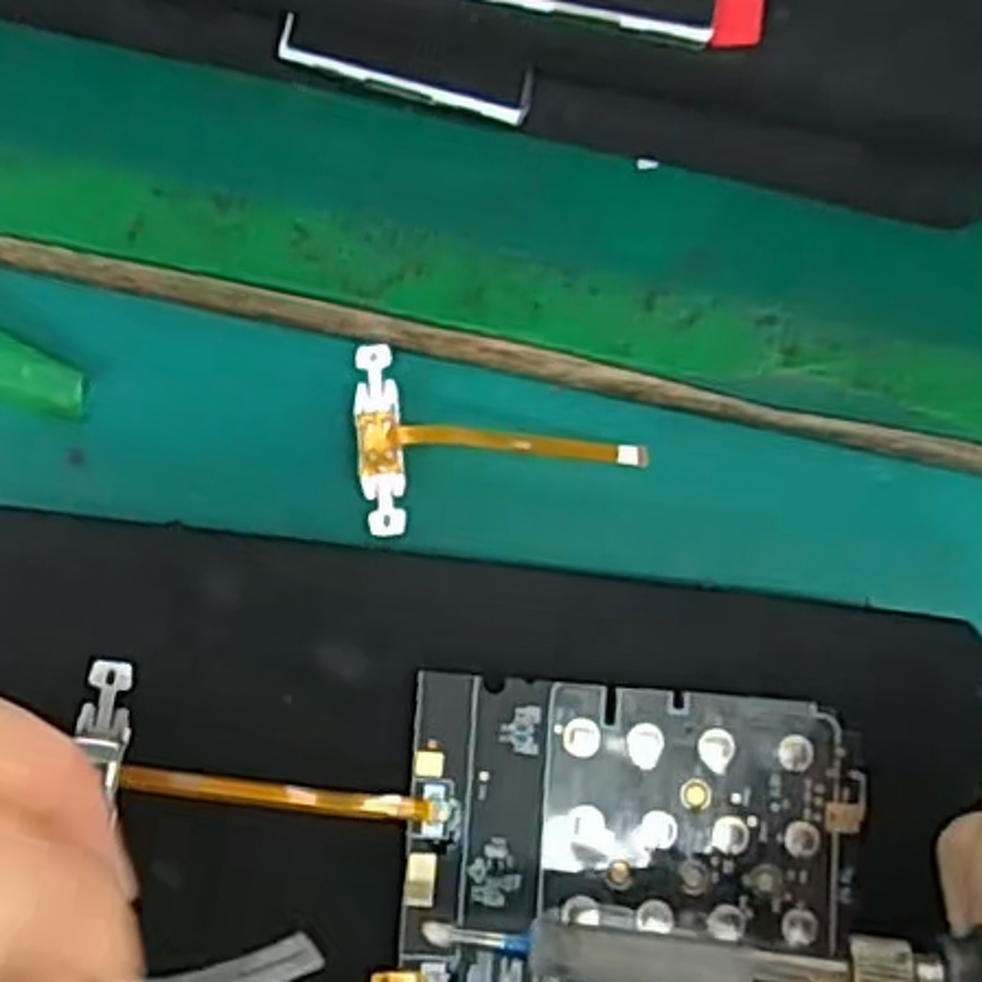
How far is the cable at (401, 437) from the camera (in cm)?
23.6
